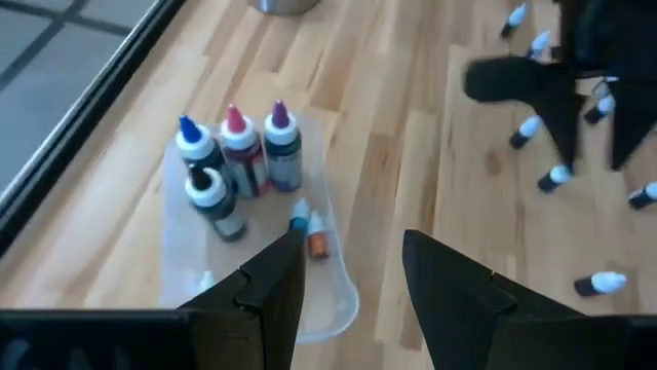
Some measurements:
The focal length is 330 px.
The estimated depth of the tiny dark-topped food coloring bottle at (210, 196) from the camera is 26.0 cm.
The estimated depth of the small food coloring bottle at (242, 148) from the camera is 29.1 cm.
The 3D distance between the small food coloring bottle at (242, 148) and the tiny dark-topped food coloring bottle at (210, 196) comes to 5.4 cm.
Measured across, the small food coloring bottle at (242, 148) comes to 3.3 cm.
